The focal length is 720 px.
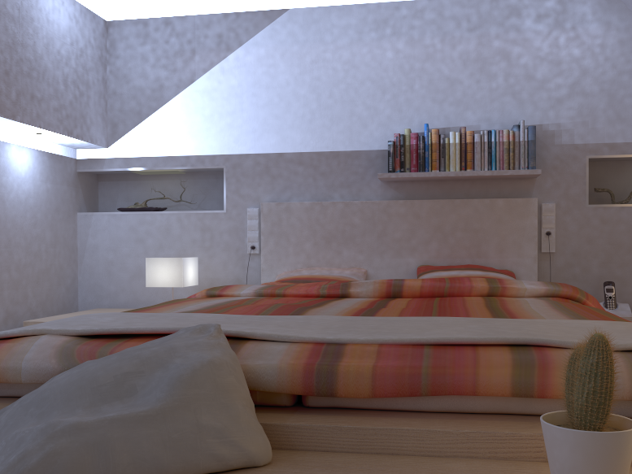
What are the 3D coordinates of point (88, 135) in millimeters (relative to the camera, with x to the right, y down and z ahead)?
(-1415, -630, 4499)

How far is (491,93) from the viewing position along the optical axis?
4.33 metres

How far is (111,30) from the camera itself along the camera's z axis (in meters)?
4.77

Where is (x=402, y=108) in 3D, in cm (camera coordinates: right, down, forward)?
(52, -78, 442)

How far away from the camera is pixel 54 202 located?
4.51 meters

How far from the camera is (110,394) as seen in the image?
4.38 feet

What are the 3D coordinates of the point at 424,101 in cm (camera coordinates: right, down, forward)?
(65, -82, 440)

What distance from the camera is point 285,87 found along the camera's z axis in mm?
4549

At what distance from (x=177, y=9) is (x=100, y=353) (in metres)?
3.53

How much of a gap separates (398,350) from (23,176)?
328 centimetres

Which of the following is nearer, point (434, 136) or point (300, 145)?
point (434, 136)

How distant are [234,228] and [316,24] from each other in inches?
53.7

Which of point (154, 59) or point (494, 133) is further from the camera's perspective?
point (154, 59)

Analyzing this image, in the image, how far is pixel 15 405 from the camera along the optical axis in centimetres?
138

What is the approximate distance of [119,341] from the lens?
5.61 feet

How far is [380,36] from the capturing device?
4.45 m

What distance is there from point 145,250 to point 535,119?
2565mm

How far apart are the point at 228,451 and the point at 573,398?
0.60 m

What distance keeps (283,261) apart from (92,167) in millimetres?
1457

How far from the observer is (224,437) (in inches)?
50.6
